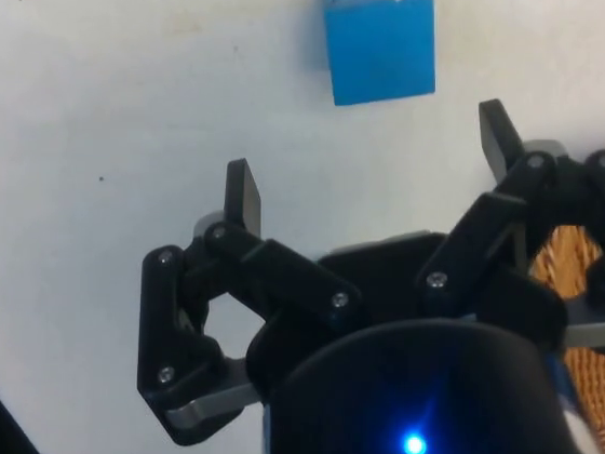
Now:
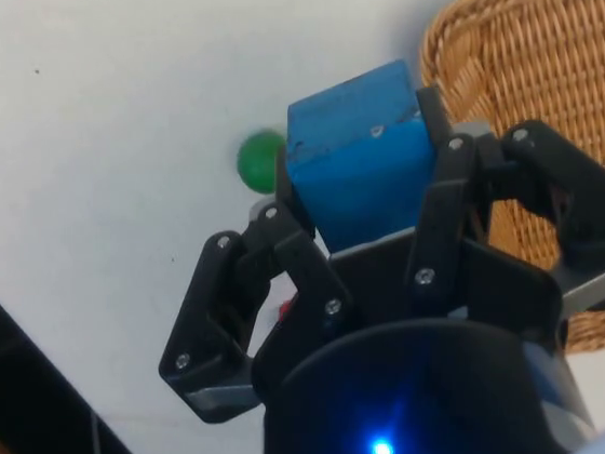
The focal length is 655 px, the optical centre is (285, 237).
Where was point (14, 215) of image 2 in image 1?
[39, 315]
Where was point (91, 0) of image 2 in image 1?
[179, 120]
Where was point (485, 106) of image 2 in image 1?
[573, 266]
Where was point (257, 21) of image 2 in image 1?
[352, 158]
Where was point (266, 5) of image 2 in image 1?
[364, 146]
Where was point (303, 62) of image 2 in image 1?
[390, 200]
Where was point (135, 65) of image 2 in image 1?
[212, 185]
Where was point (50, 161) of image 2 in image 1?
[94, 267]
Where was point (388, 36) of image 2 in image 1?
[483, 186]
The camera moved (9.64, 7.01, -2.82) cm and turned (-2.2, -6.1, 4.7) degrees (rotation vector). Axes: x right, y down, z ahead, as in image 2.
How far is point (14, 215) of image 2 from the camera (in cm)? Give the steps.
In image 1: (39, 315)
Lens distortion: small
Corrected for the turn = (39, 315) rotated by (2.2, 6.1, -4.7) degrees = (122, 304)
Parallax in x = 122 - 14 = 108 px
Pixels from centre = 122 - 285 = -163 px
Depth = (focal length × move right - pixels from centre × move ahead) / parallax = (655 × 9.64 - (-163) × (-2.82)) / 108 = (6314.2 - 459.66) / 108 = 5854.54 / 108 = 54.2 cm
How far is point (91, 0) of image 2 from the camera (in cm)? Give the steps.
In image 1: (179, 120)
Lens distortion: small
Corrected for the turn = (179, 120) rotated by (2.2, 6.1, -4.7) degrees = (239, 102)
Parallax in x = 239 - 91 = 148 px
Pixels from centre = 239 - 285 = -46 px
Depth = (focal length × move right - pixels from centre × move ahead) / parallax = (655 × 9.64 - (-46) × (-2.82)) / 148 = (6314.2 - 129.72) / 148 = 6184.48 / 148 = 41.8 cm
